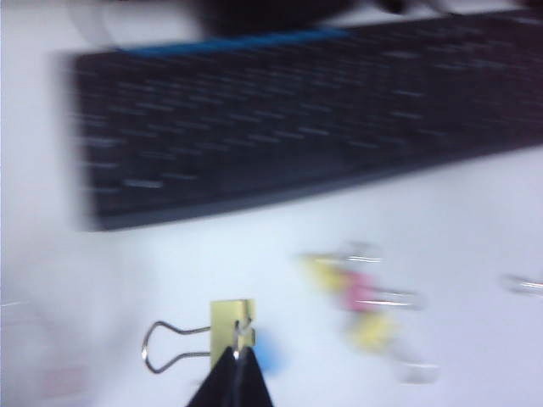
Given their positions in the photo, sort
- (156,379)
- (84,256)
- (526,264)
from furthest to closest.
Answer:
(526,264) > (84,256) > (156,379)

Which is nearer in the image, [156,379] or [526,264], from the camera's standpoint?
[156,379]

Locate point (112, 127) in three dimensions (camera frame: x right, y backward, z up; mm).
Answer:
(-114, -265, 53)

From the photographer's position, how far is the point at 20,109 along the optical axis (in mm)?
296

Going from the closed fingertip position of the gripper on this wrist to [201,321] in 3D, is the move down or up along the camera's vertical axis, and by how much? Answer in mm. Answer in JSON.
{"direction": "down", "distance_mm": 35}

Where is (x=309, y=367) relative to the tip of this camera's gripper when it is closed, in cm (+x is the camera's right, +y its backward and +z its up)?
(2.8, -14.0, -6.1)

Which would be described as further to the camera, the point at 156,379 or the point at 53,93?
the point at 53,93

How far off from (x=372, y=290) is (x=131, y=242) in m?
0.166

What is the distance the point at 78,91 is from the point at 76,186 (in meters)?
0.067

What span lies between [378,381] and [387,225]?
105 mm

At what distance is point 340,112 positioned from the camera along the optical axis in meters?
0.290

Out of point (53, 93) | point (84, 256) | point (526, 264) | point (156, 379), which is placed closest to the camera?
point (156, 379)

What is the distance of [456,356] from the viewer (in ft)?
0.804

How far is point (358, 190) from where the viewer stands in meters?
0.292

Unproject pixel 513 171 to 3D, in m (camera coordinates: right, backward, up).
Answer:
(0.191, -0.314, 0.027)

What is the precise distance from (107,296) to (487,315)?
24.8 cm

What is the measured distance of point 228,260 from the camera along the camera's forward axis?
0.852 ft

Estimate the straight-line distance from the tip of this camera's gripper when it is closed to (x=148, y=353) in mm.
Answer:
160

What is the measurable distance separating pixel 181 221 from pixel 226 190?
40mm

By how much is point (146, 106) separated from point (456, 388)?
0.898 ft

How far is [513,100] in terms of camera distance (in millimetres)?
320

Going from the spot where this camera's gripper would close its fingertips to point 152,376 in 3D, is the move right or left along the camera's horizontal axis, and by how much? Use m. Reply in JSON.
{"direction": "left", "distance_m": 0.064}

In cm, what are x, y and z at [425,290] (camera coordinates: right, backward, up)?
(10.0, -26.2, -5.8)

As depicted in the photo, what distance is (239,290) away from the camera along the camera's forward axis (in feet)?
0.825

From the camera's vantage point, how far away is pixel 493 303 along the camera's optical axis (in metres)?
0.262

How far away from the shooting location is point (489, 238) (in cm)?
28.4

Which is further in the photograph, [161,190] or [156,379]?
[161,190]
